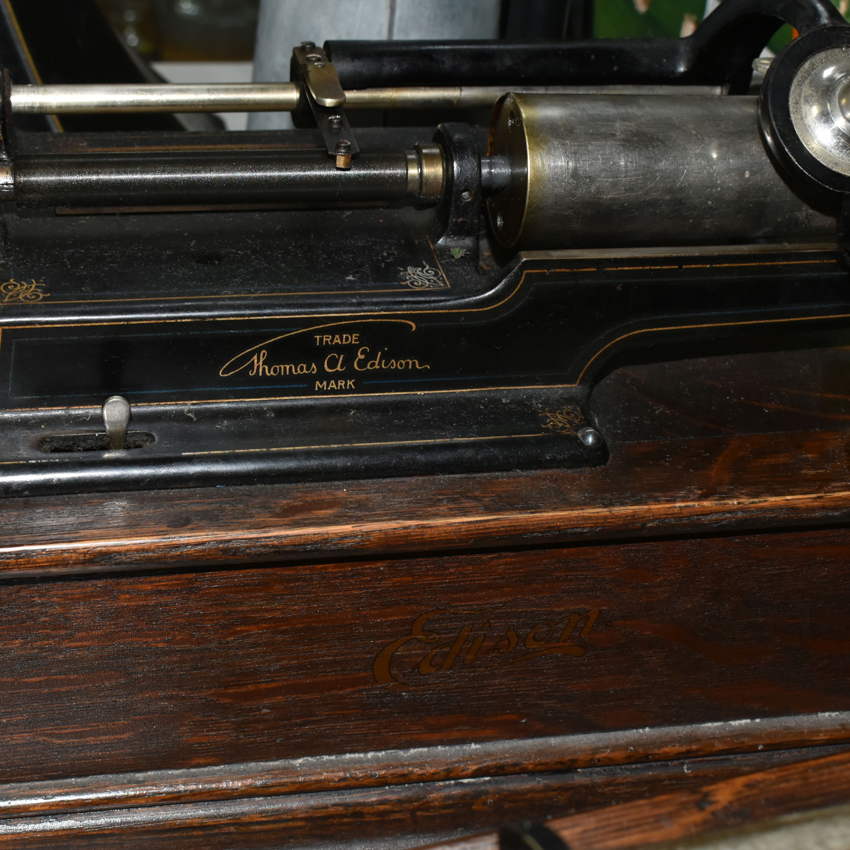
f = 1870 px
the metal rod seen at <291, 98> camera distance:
61.3 cm.
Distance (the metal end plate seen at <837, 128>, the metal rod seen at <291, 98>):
17.6 cm.
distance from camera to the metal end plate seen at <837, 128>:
54.1 cm.
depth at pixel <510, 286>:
55.3 cm.
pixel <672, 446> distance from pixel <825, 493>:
4.8 cm.
